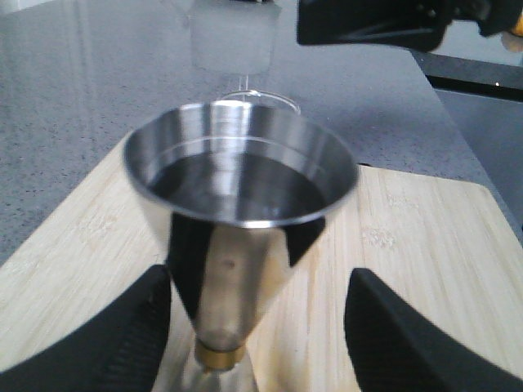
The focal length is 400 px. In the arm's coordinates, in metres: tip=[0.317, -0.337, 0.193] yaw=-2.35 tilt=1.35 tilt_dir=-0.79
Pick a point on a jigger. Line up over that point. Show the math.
Jigger: pixel (240, 183)
Going straight down, the gripper lands at: (260, 294)
Offset right in the picture ≈ -0.007 m
Offset up in the picture ≈ 0.009 m
Picture right, in the arm's axes = (cos(yaw), sin(yaw)) = (cos(-2.35), sin(-2.35)) = (-0.703, -0.711)
Picture up, in the arm's axes = (-sin(yaw), cos(yaw)) = (0.711, -0.703)
Move = offset right × picture right + offset up × picture up = -0.007 × (-0.703, -0.711) + 0.009 × (0.711, -0.703) = (0.011, -0.001) m
Target = tip + move = (0.317, -0.337) + (0.011, -0.001) = (0.328, -0.338) m
Distance to move = √(0.011² + (-0.001)²) = 0.011 m
Lined up to begin with (within 0.02 m)? 0.011 < 0.02, so yes
